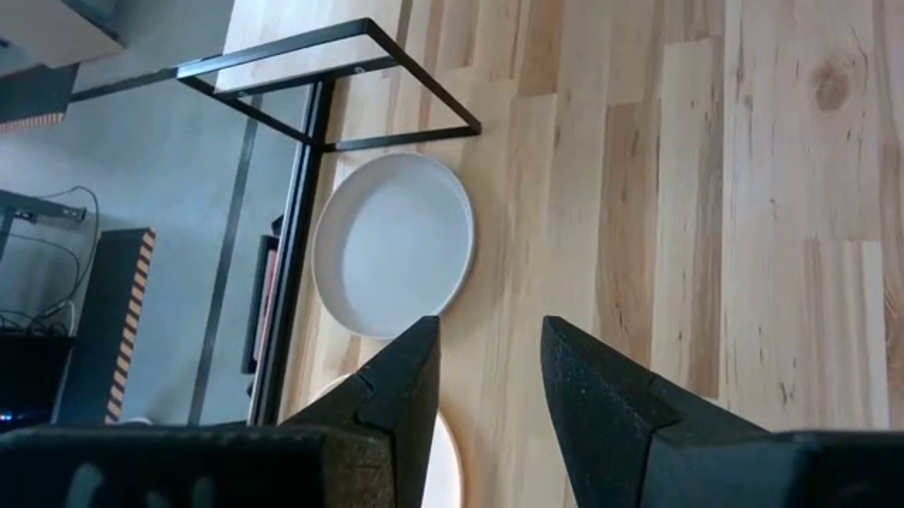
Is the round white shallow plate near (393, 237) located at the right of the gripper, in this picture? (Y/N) N.
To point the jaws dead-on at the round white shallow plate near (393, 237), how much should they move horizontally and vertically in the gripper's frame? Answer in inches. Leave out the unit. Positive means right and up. -2.9, -3.3
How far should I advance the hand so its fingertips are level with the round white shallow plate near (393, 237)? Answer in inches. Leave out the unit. 13.7
